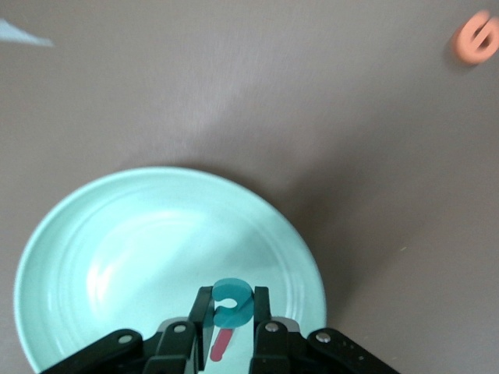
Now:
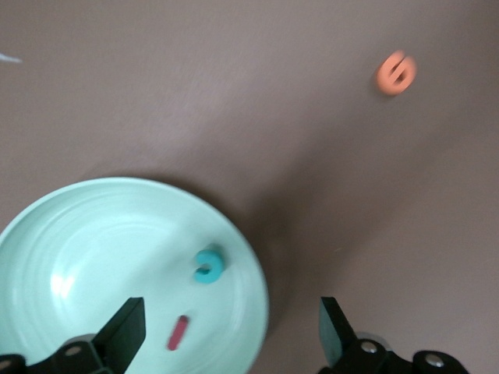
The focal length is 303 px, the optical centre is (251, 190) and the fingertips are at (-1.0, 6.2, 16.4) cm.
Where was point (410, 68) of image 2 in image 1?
[497, 31]
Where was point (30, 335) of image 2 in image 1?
[65, 341]
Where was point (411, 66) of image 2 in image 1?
[497, 29]
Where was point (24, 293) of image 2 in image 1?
[59, 296]
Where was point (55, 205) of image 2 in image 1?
[90, 200]
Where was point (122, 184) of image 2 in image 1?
[160, 175]
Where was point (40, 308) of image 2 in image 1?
[75, 312]
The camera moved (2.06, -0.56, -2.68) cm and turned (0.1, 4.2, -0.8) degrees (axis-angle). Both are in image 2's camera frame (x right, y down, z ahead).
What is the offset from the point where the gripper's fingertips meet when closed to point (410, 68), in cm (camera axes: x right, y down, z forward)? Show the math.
Same point in image 1: (497, 31)
Lens distortion: small
Without the rotation = (497, 31) rotated by (-0.1, -4.2, 0.8) degrees = (464, 43)
Parallax in x = 464 - 410 = 54 px
Pixels from centre = 464 - 251 = 213 px
Depth = (focal length * move right - pixels from centre * move ahead) / parallax = (303 * 2.06 - 213 * (-2.68)) / 54 = (624.18 - (-570.84)) / 54 = 1195.02 / 54 = 22.1 cm
Right of the camera ≈ 11.7 cm
Down from the camera ≈ -9.0 cm
Offset = (right, down, depth) - fingertips = (11.7, -9.0, 22.1) - (-1.0, 6.2, 16.4) = (12.7, -15.2, 5.7) cm
Would closing now pinch that exact spot? no
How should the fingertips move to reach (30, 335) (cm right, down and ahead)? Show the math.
Same point in image 1: (65, 341)
Lens distortion: small
Without the rotation = (65, 341) rotated by (-0.1, -4.2, 0.8) degrees = (30, 346)
Parallax in y = 346 - 335 = 11 px
Pixels from centre = 346 - 190 = 156 px
Depth = (focal length * move down - pixels from centre * move ahead) / parallax = (303 * (-0.56) - 156 * (-2.68)) / 11 = (-169.68 - (-418.08)) / 11 = 248.4 / 11 = 22.6 cm
Right of the camera ≈ -16.8 cm
Down from the camera ≈ 10.9 cm
Offset = (right, down, depth) - fingertips = (-16.8, 10.9, 22.6) - (-1.0, 6.2, 16.4) = (-15.8, 4.7, 6.2) cm
Would closing now pinch that exact spot? no
